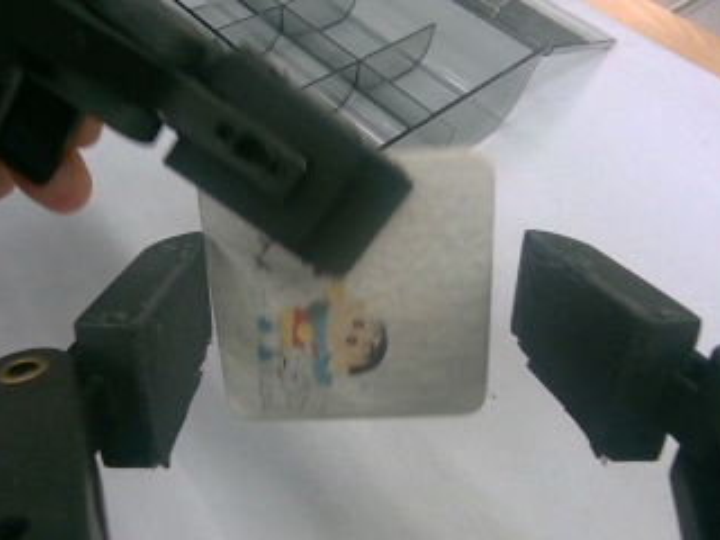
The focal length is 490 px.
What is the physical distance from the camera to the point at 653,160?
0.893 ft

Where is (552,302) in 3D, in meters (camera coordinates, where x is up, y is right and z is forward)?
(-0.006, 0.034, 0.090)

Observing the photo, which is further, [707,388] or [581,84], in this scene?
[581,84]

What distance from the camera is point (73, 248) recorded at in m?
0.187

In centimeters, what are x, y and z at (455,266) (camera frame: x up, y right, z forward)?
(0.1, 1.9, 10.2)

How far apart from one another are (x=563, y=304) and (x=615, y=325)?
0.012 metres

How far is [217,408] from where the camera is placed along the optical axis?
163 millimetres

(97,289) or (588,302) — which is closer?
(588,302)

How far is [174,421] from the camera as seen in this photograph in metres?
0.077

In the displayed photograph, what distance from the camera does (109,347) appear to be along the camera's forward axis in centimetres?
6.5

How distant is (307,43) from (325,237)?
0.208 metres

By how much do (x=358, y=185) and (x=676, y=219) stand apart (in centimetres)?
22.4

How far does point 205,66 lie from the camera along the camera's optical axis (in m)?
0.079

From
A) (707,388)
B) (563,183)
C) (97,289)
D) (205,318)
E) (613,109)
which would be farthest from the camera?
(613,109)

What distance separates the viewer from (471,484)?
0.163 metres

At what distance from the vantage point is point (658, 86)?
1.029ft

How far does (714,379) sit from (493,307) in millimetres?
136
